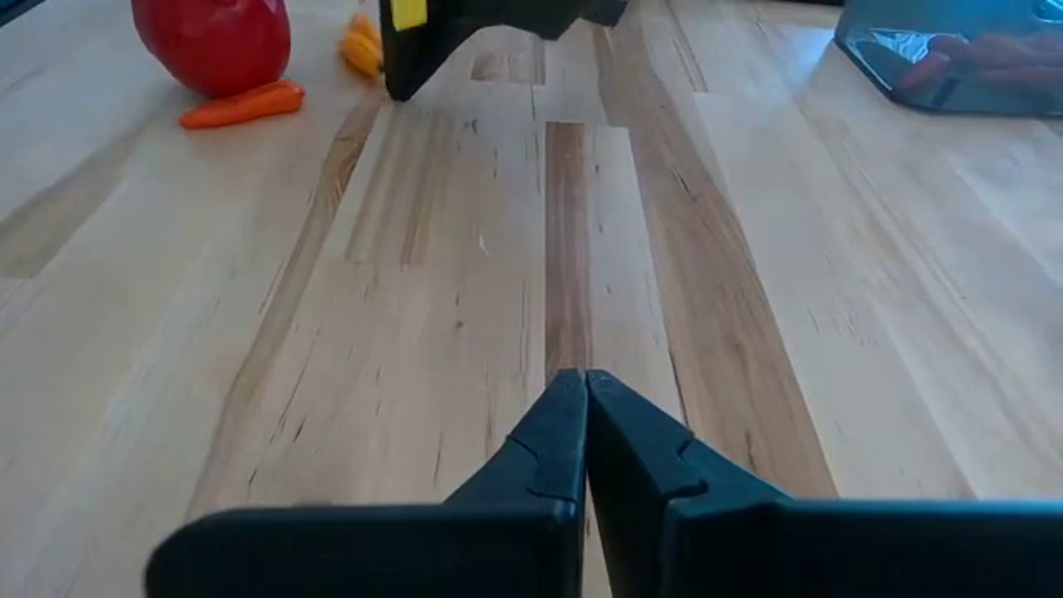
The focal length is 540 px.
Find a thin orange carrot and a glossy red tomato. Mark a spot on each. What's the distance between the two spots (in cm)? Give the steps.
Thin orange carrot: at (274, 98), depth ≈ 26.4 cm
Glossy red tomato: at (220, 40), depth ≈ 24.1 cm
Difference across the image ≈ 2.2 cm
Depth difference = 26.4 − 24.1 = 2.3 cm
Total distance = √(difference across the image² + depth difference²) = √(2.2² + 2.3²) = 3.2 cm
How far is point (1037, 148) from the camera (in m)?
0.31
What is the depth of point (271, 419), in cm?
16.1
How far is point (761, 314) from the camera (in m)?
0.21
